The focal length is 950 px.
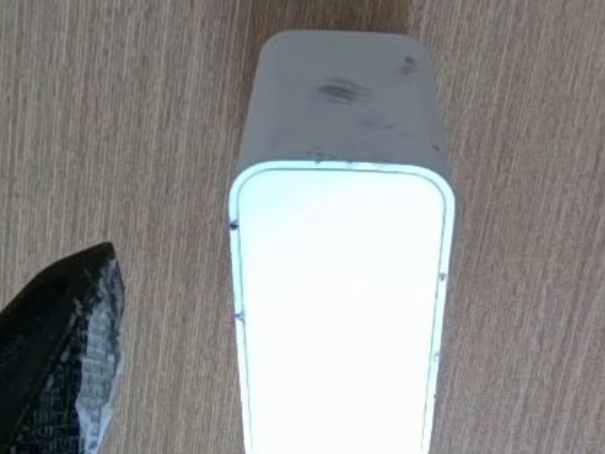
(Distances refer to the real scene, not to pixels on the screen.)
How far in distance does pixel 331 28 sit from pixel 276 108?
0.131ft

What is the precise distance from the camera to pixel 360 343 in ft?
0.40

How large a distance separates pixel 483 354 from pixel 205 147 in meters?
0.06

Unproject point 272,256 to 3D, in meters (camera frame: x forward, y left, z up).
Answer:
(0.117, 0.004, -0.004)

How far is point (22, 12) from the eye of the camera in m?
0.16

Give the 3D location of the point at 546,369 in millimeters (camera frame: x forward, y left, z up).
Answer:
(170, -46, -27)

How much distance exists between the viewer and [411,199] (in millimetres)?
113

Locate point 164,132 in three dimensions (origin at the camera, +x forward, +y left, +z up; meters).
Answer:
(0.163, 0.023, 0.015)

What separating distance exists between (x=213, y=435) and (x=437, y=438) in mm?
42

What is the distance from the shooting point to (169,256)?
0.17 metres

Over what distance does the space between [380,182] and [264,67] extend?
0.109 ft

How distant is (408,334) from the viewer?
0.12m

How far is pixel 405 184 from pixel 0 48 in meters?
0.08

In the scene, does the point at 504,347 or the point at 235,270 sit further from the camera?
the point at 504,347

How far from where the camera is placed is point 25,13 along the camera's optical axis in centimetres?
15.9

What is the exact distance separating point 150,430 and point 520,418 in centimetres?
6.9

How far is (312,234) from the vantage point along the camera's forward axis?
11.6 centimetres

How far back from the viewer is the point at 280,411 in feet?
0.42

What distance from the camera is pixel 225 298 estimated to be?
16.9 cm
